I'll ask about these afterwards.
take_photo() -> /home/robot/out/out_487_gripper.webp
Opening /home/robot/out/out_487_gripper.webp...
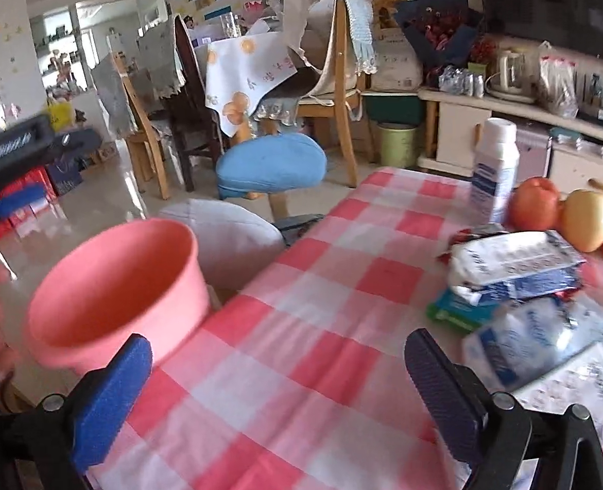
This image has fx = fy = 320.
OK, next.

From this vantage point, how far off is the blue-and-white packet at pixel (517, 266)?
~0.21 metres

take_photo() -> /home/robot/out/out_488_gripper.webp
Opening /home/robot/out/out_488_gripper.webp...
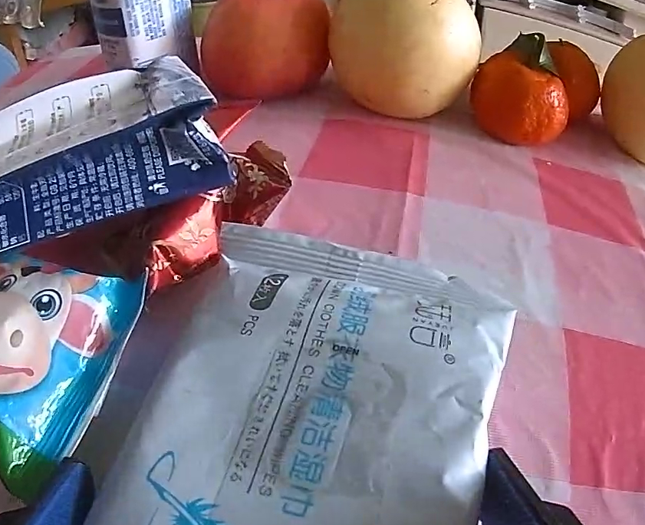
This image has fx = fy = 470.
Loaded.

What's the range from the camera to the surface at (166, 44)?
~0.24 metres

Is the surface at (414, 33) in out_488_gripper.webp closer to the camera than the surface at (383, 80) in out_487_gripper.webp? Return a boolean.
true

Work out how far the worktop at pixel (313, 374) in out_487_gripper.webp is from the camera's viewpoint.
~0.23 metres

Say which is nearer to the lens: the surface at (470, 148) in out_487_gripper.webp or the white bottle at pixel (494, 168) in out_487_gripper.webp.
the white bottle at pixel (494, 168) in out_487_gripper.webp

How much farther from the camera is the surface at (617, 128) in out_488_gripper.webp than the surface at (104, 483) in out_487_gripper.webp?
0.09 metres

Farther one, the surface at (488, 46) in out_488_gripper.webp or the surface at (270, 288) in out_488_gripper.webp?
the surface at (488, 46) in out_488_gripper.webp

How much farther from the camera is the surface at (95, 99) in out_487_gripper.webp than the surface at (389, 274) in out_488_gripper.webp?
2.51 metres

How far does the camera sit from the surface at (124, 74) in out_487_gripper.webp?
~1.24 metres

